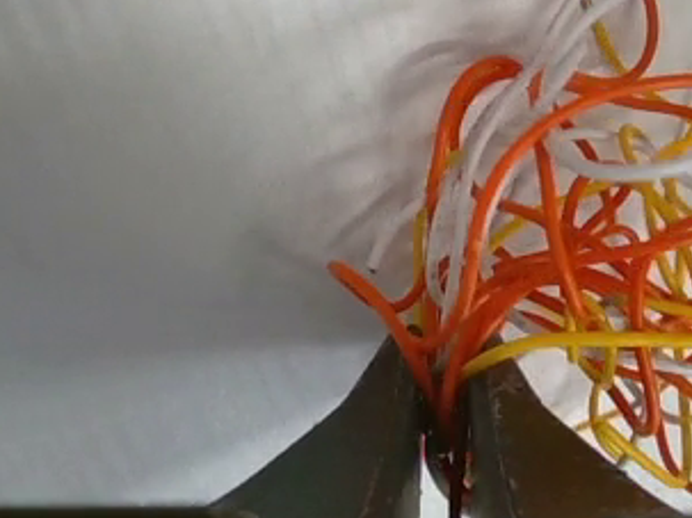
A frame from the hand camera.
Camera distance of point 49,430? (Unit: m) 0.141
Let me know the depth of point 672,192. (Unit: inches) 6.1
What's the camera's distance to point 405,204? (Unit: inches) 5.7
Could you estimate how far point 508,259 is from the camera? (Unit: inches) 5.5
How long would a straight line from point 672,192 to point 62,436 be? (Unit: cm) 10.9
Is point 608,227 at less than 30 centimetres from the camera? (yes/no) yes
